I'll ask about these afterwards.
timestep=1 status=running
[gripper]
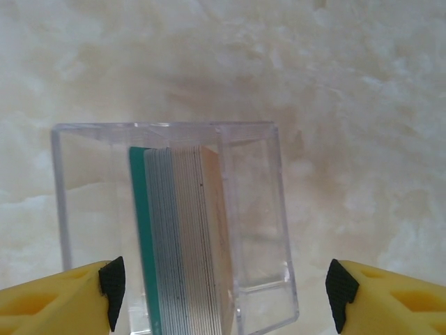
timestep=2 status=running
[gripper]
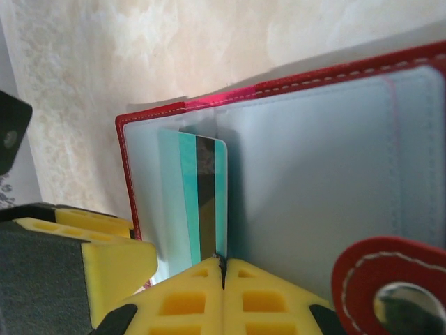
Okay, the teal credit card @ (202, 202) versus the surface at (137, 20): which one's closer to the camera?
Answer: The teal credit card @ (202, 202).
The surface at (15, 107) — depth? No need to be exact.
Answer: Approx. 14 cm.
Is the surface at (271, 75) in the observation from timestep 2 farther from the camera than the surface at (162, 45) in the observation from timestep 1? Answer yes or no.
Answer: No.
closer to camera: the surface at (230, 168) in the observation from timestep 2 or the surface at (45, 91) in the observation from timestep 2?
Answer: The surface at (230, 168) in the observation from timestep 2.
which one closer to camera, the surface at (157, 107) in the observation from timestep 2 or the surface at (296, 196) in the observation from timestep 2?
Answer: The surface at (296, 196) in the observation from timestep 2.
